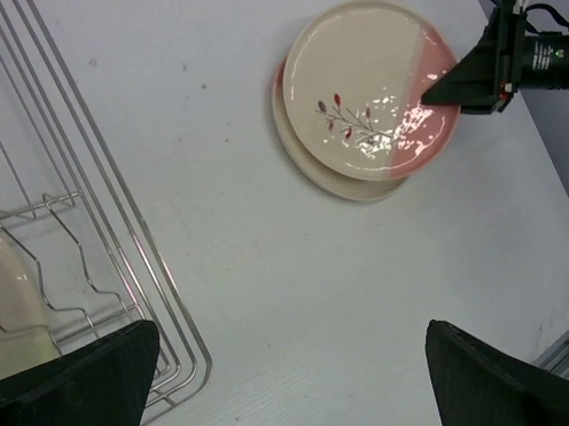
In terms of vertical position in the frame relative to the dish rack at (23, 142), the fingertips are further down.
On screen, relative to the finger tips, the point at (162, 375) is lower.
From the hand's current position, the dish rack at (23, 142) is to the left.
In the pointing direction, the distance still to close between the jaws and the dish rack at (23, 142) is 25.5 cm.
